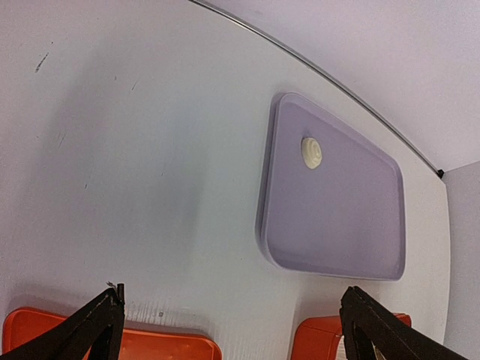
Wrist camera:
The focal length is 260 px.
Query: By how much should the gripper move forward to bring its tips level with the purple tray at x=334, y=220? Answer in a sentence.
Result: In the gripper's forward direction, the gap from the tips to the purple tray measures 19.2 centimetres.
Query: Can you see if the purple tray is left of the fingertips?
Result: no
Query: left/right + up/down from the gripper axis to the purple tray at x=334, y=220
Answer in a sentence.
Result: It's 12.9 centimetres right and 9.6 centimetres down in the gripper's frame.
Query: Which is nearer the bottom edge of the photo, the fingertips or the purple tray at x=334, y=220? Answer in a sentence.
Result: The fingertips are nearer the bottom of the photo than the purple tray at x=334, y=220.
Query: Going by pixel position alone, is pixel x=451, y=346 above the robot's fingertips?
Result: No.
